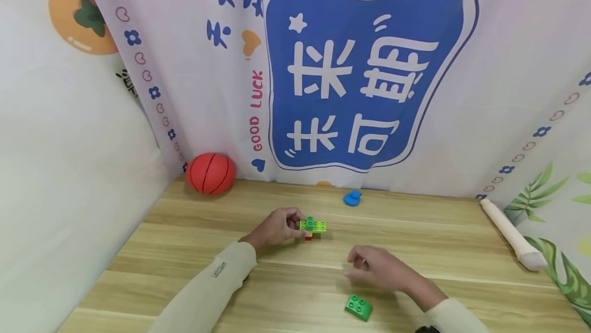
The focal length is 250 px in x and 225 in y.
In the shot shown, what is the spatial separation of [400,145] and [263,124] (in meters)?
0.370

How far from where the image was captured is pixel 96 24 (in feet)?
1.594

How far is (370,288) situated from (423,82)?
1.638 feet

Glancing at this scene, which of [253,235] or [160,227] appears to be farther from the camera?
[160,227]

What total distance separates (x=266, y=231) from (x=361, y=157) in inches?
13.67

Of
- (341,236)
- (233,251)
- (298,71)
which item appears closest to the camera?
(233,251)

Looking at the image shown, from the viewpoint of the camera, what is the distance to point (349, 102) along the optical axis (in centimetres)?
57.5

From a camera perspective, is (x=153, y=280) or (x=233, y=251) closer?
(x=233, y=251)

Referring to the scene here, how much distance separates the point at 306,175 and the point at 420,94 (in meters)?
0.382

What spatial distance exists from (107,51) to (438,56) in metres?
0.655

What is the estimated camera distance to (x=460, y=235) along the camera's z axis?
0.647 meters

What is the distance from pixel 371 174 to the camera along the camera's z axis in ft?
2.430

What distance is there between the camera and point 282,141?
656mm

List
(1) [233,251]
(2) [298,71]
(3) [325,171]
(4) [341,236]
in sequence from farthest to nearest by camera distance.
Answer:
1. (3) [325,171]
2. (4) [341,236]
3. (2) [298,71]
4. (1) [233,251]

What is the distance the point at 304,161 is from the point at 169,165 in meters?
0.398

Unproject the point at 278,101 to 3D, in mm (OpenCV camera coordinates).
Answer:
(-39, -164, 574)

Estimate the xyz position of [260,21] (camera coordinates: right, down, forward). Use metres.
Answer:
(-0.068, -0.315, 0.502)

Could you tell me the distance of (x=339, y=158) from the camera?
0.700 m

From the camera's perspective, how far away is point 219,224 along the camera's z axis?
2.158 feet

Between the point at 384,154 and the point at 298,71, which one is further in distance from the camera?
the point at 384,154

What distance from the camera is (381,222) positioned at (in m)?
0.673

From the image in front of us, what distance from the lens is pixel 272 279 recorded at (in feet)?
1.760

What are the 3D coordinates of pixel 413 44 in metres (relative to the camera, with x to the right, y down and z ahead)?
(0.221, -0.253, 0.471)
